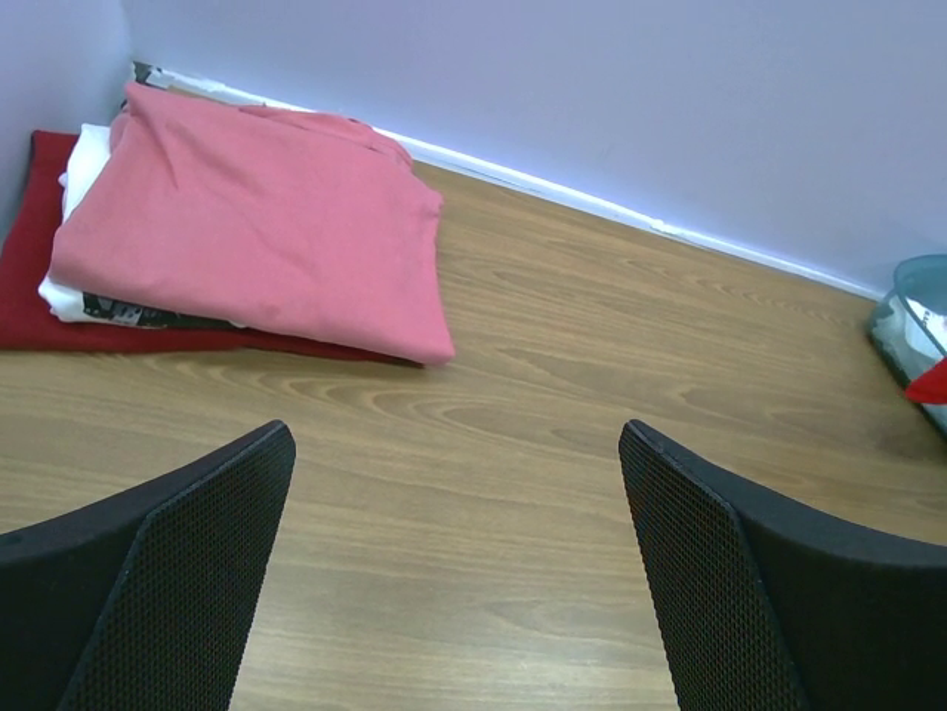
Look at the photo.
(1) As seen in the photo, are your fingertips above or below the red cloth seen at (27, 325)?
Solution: below
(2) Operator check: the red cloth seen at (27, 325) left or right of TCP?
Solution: left
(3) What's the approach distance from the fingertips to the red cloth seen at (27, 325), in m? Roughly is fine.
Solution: around 0.18 m
